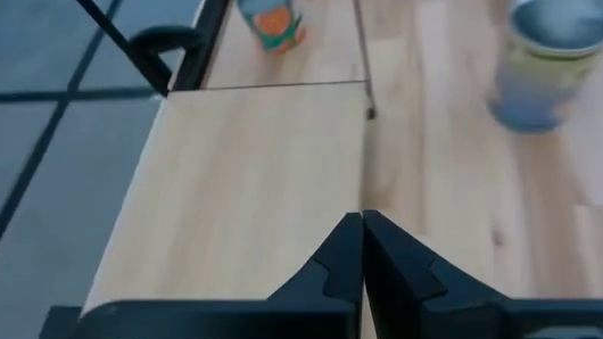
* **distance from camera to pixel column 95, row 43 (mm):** 1909
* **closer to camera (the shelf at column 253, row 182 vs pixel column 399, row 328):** pixel column 399, row 328
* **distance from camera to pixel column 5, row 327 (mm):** 1294
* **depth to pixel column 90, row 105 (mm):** 1699
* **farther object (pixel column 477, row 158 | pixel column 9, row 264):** pixel column 9, row 264
